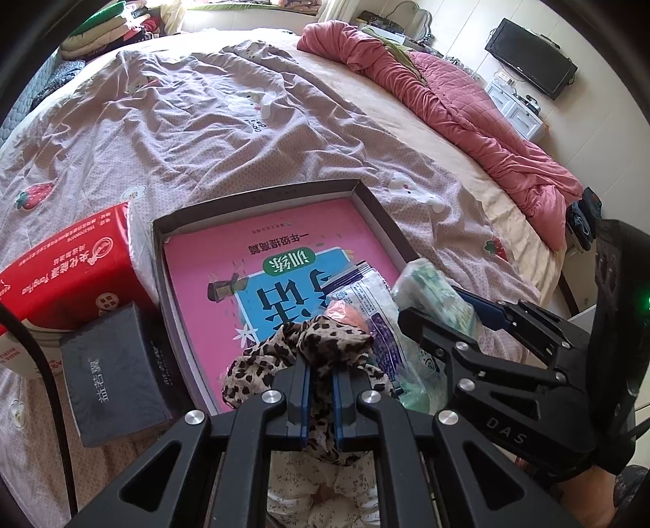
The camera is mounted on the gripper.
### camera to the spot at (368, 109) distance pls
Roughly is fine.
49 cm

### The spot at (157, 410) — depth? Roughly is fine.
10 cm

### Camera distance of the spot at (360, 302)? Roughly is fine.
19 cm

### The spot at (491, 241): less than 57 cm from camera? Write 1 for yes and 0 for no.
1

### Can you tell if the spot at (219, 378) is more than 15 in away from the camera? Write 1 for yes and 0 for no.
0

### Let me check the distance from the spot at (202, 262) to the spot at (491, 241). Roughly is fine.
41 cm

